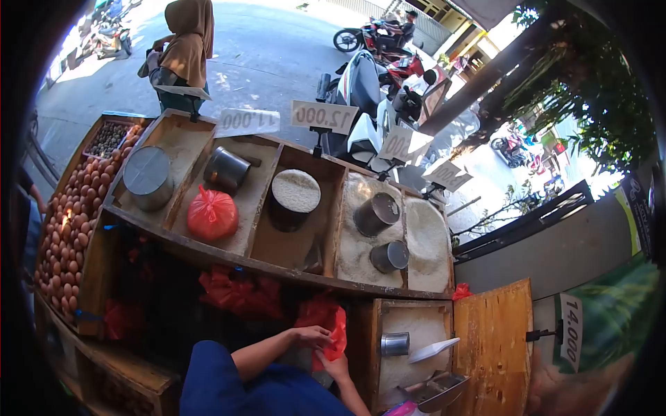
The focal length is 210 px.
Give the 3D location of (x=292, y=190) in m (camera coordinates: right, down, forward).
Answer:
(-0.177, -0.093, 0.771)

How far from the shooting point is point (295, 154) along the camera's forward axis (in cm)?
89.4

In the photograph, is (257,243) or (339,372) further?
(257,243)

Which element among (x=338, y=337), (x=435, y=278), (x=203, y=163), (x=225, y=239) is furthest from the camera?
(x=435, y=278)

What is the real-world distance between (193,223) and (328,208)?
573 mm

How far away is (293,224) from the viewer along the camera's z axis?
87.5 cm

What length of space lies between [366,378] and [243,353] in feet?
1.62

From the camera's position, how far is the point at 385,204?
77.9 centimetres

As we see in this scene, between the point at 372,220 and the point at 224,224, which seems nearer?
the point at 224,224

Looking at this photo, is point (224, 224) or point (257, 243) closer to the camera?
point (224, 224)

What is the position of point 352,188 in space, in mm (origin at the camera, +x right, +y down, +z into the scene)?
(46, -111, 869)

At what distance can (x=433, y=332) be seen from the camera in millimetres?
728

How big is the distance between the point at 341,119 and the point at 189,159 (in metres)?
0.62

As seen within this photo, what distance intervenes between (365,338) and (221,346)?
53.6 centimetres

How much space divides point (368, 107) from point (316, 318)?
62.12 inches

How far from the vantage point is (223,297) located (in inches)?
25.41

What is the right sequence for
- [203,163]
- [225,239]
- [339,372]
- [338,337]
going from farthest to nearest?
[203,163]
[225,239]
[338,337]
[339,372]

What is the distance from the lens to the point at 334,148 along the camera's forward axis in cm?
161.5

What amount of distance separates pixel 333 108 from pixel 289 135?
134.8cm

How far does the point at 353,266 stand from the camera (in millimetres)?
737

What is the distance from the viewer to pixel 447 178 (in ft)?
2.90

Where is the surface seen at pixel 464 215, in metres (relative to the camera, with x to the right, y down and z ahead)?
(1.683, -0.003, 2.572)

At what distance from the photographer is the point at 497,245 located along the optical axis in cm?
87.9
